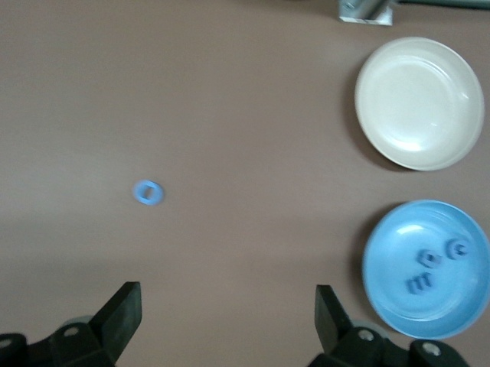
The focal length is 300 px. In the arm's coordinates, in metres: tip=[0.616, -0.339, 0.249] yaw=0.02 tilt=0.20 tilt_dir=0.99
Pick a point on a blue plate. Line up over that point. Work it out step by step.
Blue plate: pixel (426, 264)
Spot straight below the gripper: (220, 245)
Error right in the image ≈ 0.301 m
Error up in the image ≈ -0.037 m
Image right, in the arm's axes = (cos(yaw), sin(yaw)) = (cos(0.02), sin(0.02)) = (1.000, 0.020)
Image up, in the arm's axes = (-sin(yaw), cos(yaw)) = (-0.020, 1.000)
Move = error right × image right + error up × image up = 0.301 × (1.000, 0.020) + (-0.037) × (-0.020, 1.000) = (0.302, -0.031) m
Goal = tip + move = (0.616, -0.339) + (0.302, -0.031) = (0.918, -0.370) m
Length of the move = √(0.302² + (-0.031)²) = 0.304 m
Lined up before the move (within 0.02 m)? 0.304 ≥ 0.02, so no
